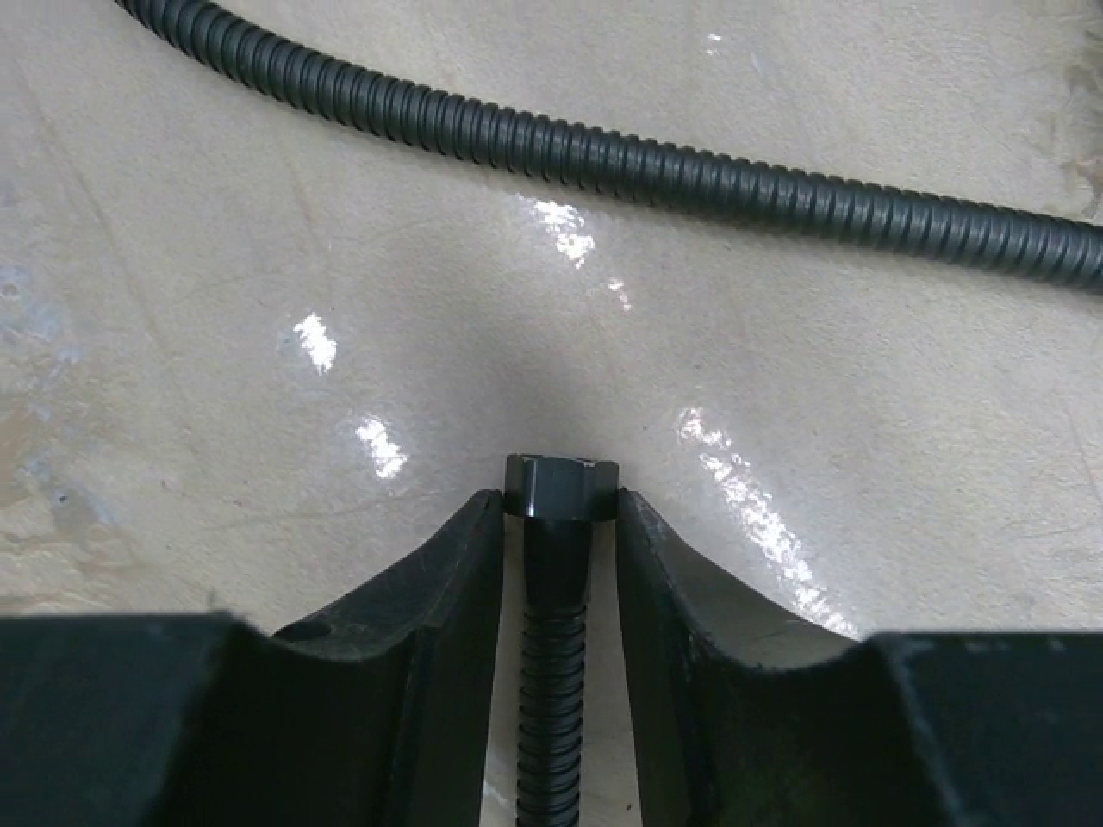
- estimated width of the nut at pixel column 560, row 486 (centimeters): 1.2
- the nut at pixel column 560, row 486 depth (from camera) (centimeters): 14.0
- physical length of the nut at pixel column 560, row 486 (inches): 0.9
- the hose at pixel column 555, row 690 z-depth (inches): 5.6
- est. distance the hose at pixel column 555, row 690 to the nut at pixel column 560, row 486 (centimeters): 4.3
